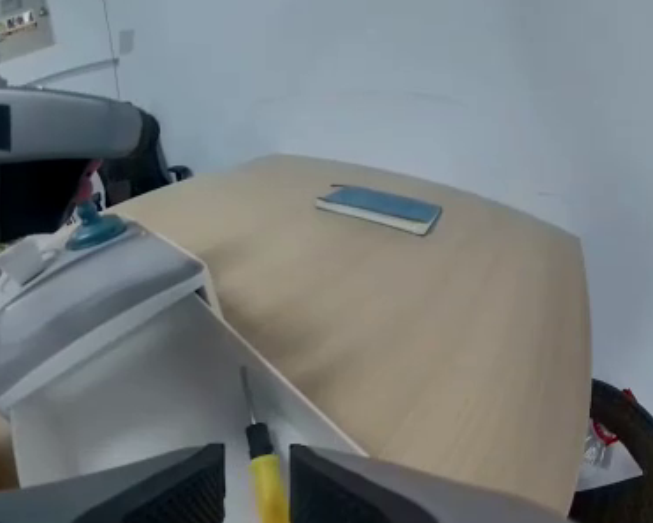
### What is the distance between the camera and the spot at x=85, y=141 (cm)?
About 7.1 centimeters

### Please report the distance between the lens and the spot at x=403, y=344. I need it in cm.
About 25.5 centimeters

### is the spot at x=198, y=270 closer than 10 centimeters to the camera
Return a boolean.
False

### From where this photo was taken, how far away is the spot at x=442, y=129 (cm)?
About 67.5 centimeters

